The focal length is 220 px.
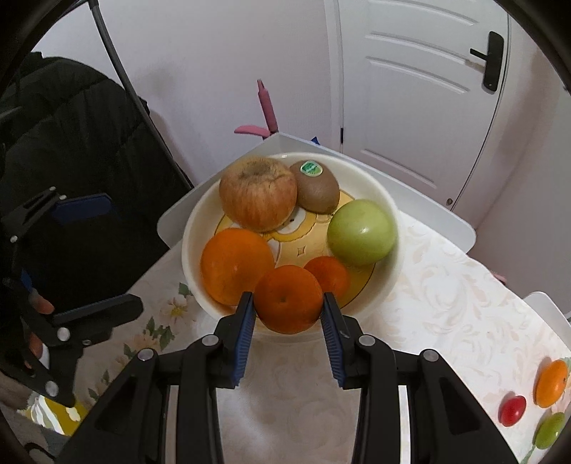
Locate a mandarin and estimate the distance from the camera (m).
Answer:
[287,299], 0.104 m

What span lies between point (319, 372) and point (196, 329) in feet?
0.372

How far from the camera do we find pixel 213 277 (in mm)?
149

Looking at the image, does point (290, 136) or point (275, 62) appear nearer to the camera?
point (290, 136)

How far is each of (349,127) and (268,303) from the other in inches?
49.39

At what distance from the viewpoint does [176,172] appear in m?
0.434

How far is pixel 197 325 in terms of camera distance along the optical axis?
179mm

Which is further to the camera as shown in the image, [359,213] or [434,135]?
[434,135]

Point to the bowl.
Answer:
(387,200)

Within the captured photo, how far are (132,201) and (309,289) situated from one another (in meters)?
0.438

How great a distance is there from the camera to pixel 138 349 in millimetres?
167

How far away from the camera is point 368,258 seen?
159 mm

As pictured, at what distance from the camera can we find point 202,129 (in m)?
0.613

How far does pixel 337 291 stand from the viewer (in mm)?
149

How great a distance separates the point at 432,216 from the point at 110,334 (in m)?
0.270

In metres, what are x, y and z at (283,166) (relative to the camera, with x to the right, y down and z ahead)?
(-0.002, -0.069, 0.189)

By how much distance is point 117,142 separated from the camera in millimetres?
316

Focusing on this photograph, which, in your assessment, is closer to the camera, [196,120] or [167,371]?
[167,371]

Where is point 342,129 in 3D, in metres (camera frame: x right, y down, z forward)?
(0.332, -0.669, 1.138)
